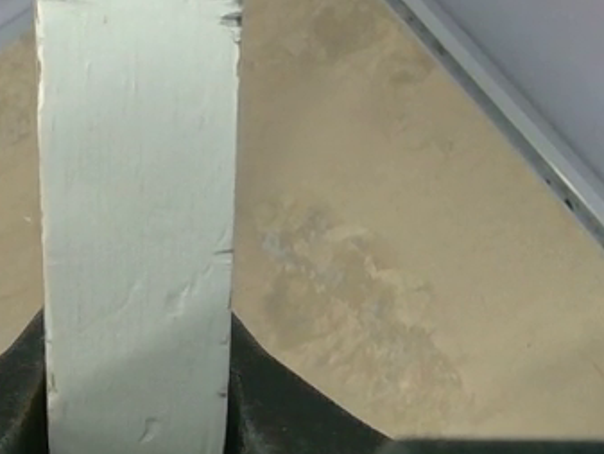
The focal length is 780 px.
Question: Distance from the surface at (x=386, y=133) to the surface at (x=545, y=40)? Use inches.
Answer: 4.1

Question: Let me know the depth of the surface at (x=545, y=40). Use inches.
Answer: 19.0

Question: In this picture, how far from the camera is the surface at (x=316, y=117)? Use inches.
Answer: 20.7

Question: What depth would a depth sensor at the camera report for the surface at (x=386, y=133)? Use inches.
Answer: 20.4

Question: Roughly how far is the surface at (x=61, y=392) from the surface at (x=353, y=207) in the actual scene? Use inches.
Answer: 16.7

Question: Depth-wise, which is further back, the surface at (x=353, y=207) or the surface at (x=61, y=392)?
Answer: surface at (x=353, y=207)

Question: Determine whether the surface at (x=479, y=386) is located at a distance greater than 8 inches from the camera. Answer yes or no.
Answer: yes

